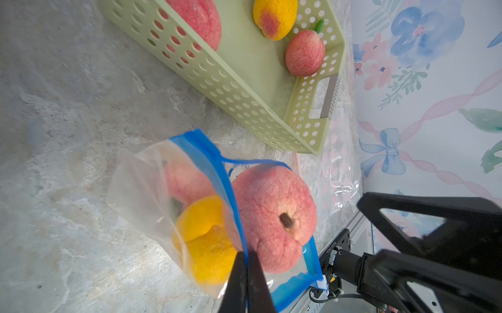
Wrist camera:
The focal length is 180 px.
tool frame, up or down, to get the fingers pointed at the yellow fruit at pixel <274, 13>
up

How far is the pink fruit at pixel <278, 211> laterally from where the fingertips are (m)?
0.016 m right

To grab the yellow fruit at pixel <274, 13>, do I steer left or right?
right

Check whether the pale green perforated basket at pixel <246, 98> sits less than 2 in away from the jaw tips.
no

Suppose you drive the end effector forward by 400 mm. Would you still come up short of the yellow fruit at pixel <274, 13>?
no

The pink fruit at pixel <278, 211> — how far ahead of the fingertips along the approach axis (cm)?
roughly 1.0 cm

